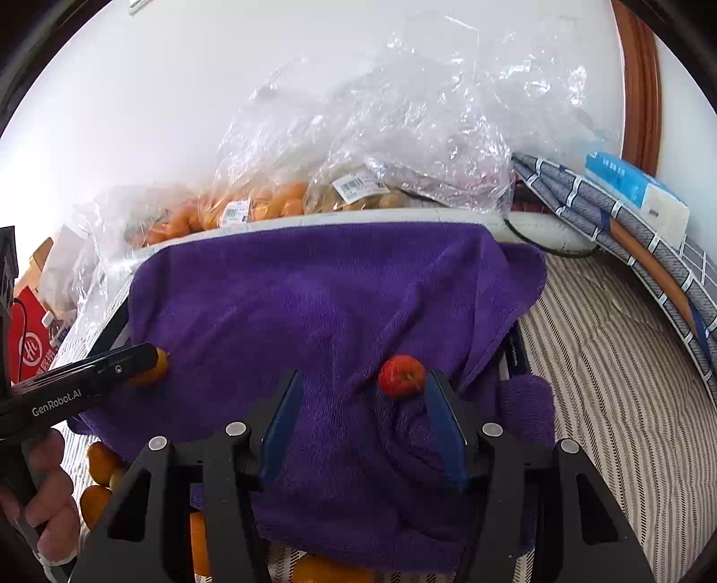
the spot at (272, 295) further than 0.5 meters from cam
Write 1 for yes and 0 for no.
0
